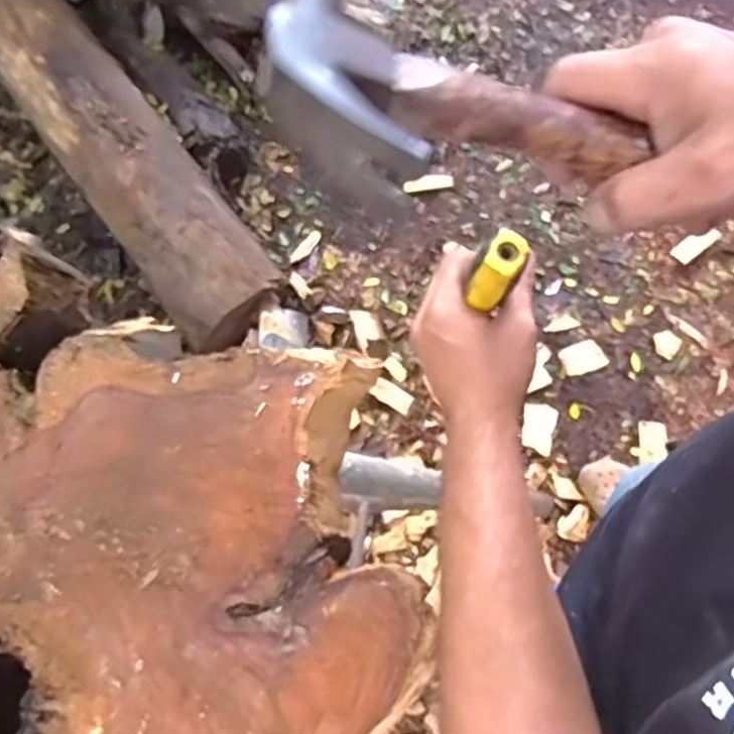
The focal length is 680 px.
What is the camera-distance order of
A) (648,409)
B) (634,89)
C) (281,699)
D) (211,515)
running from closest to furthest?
(634,89), (281,699), (211,515), (648,409)

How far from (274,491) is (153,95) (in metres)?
1.325

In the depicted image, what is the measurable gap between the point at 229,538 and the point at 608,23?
167.2 cm

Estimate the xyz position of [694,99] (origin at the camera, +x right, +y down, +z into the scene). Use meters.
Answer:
(0.126, -0.101, 0.263)

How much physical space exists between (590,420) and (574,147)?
1.250m

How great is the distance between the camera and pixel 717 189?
10.31 inches

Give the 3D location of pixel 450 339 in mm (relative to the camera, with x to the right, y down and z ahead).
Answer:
(57, -17, 460)

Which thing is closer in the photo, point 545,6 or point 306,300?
point 306,300

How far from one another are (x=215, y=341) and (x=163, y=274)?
172 mm

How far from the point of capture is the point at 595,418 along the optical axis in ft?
4.760

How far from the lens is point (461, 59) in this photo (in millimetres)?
1736

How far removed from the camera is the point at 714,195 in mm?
264

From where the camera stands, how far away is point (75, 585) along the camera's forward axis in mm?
531

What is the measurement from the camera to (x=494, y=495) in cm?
41.2

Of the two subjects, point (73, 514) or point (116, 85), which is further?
point (116, 85)

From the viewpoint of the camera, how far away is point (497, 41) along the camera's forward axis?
1717mm

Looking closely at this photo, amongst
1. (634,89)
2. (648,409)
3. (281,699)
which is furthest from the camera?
(648,409)

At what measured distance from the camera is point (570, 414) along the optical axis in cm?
145.2

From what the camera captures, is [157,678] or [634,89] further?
[157,678]

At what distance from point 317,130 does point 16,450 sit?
1209 millimetres

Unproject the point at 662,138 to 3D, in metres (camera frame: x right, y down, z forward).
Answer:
(0.121, -0.092, 0.280)

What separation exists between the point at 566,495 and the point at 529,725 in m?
1.131

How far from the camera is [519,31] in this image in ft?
5.589
